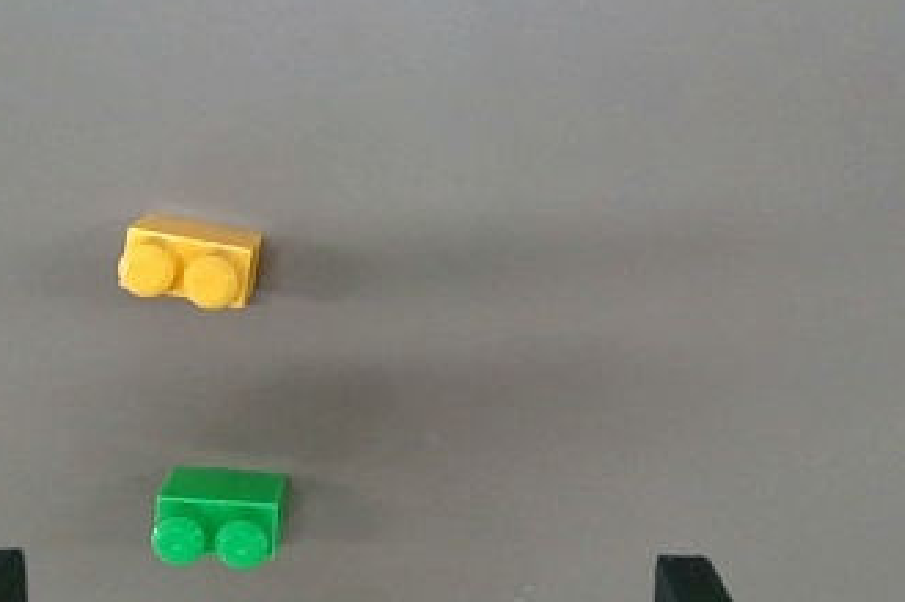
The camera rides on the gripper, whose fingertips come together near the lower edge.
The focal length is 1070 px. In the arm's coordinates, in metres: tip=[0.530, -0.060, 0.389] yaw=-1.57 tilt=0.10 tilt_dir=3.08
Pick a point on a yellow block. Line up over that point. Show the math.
Yellow block: pixel (193, 265)
Where the gripper would land: (398, 154)
Error right in the image ≈ -0.098 m
Error up in the image ≈ -0.044 m
Image right, in the arm's axes = (cos(yaw), sin(yaw)) = (cos(-1.57), sin(-1.57)) = (0.001, -1.000)
Image up, in the arm's axes = (-sin(yaw), cos(yaw)) = (1.000, 0.001)
Move = error right × image right + error up × image up = -0.098 × (0.001, -1.000) + (-0.044) × (1.000, 0.001) = (-0.044, 0.098) m
Goal = tip + move = (0.530, -0.060) + (-0.044, 0.098) = (0.486, 0.038) m
Distance to move = √((-0.044)² + 0.098²) = 0.107 m
Lined up to begin with (within 0.02 m)? 0.107 ≥ 0.02, so no
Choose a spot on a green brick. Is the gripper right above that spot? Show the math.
Green brick: pixel (224, 515)
Where the gripper would land: (398, 154)
Error right in the image ≈ -0.092 m
Error up in the image ≈ -0.179 m
Image right, in the arm's axes = (cos(yaw), sin(yaw)) = (cos(-1.57), sin(-1.57)) = (0.001, -1.000)
Image up, in the arm's axes = (-sin(yaw), cos(yaw)) = (1.000, 0.001)
Move = error right × image right + error up × image up = -0.092 × (0.001, -1.000) + (-0.179) × (1.000, 0.001) = (-0.179, 0.092) m
Goal = tip + move = (0.530, -0.060) + (-0.179, 0.092) = (0.351, 0.032) m
Distance to move = √((-0.179)² + 0.092²) = 0.201 m
Lined up (within 0.02 m)? 0.201 ≥ 0.02, so no
